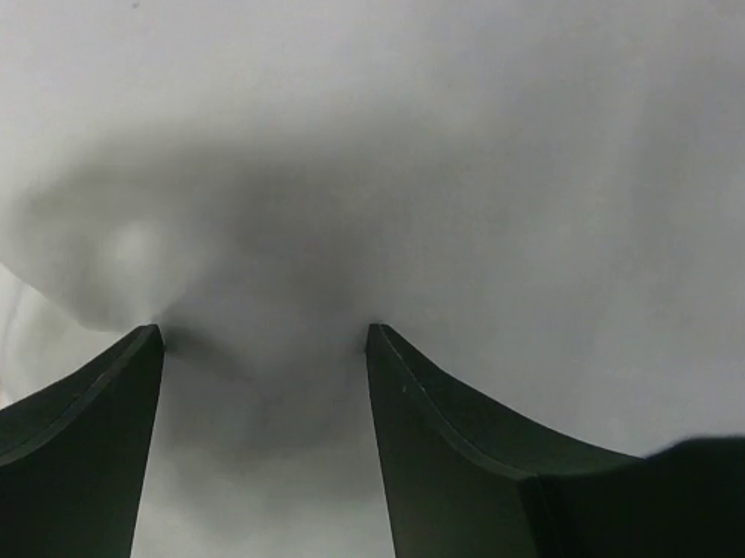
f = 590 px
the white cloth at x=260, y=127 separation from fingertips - 0.053 metres
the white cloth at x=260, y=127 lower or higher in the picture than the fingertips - higher
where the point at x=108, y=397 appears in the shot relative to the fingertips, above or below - below
